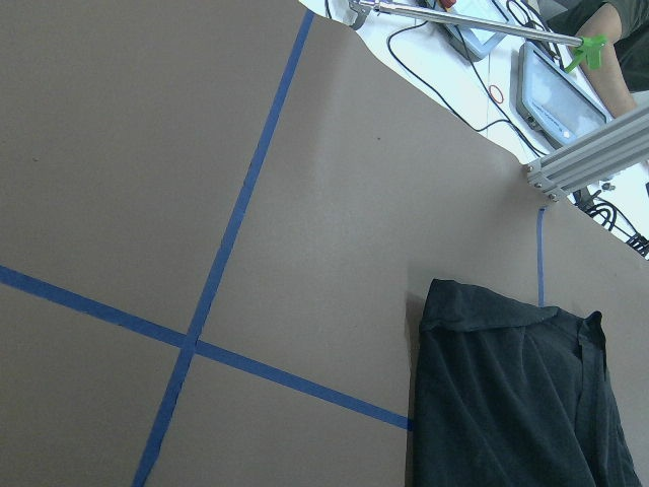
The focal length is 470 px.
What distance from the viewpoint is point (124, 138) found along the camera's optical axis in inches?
14.21

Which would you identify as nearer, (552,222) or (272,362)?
(272,362)

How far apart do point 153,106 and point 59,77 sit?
0.224 ft

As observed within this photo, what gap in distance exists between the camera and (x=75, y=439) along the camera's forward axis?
0.280 m

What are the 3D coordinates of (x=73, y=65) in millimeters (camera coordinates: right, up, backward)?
(-192, 138, -358)

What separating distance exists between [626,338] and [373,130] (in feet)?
1.595

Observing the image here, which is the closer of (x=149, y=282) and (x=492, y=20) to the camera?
(x=149, y=282)

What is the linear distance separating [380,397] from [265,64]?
0.334 m

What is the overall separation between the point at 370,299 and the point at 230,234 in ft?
0.476

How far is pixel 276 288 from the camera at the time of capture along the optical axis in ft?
1.278

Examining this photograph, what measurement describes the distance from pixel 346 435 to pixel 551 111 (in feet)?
2.848

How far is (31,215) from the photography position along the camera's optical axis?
1.012 ft

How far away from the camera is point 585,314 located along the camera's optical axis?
0.639 m

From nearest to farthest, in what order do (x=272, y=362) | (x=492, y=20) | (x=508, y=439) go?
1. (x=272, y=362)
2. (x=508, y=439)
3. (x=492, y=20)

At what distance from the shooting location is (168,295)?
0.339 meters

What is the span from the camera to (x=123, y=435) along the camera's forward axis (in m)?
0.295

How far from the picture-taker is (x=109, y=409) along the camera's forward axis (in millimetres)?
295

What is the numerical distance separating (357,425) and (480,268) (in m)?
0.251

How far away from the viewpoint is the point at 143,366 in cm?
31.4

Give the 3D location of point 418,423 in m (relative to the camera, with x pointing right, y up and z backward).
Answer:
(0.082, -0.156, -0.415)

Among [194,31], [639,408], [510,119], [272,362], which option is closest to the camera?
[272,362]

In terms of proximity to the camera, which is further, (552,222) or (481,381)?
(552,222)

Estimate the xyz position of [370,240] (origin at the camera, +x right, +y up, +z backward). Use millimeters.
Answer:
(45, 5, -465)
